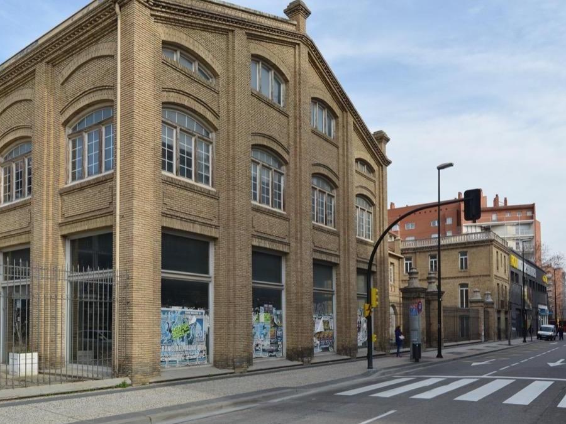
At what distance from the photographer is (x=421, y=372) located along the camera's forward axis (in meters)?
21.6

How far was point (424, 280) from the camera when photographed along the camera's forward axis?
59388 mm

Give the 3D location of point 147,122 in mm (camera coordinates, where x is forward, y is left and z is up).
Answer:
(16389, 3636, 2396)

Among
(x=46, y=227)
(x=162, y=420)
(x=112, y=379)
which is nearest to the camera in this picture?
(x=162, y=420)

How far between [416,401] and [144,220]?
7.96 meters

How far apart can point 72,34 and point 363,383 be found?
13.5 meters

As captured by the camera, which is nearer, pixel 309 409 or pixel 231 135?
pixel 309 409

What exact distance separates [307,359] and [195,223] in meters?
7.68

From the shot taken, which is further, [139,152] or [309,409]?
[139,152]

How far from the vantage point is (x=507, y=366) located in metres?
24.5

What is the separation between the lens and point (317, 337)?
24.8 metres

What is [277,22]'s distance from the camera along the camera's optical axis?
22.8 metres

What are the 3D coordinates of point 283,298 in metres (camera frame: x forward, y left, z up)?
(22.64, -0.01, -3.18)

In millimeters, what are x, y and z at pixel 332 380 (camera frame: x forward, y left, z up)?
(17639, -1434, -4839)

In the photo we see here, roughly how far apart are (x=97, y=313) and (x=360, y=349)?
1523 cm

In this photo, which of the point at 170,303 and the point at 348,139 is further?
the point at 348,139

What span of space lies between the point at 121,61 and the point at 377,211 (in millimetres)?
18602

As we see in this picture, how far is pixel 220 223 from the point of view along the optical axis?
19061mm

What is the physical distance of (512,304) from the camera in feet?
215

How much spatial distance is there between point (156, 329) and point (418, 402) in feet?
22.5

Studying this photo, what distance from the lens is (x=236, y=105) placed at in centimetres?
1996

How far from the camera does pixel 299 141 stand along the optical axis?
23.7 metres

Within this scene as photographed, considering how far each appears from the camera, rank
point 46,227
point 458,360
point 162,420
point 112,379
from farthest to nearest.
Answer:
point 458,360 > point 46,227 > point 112,379 > point 162,420
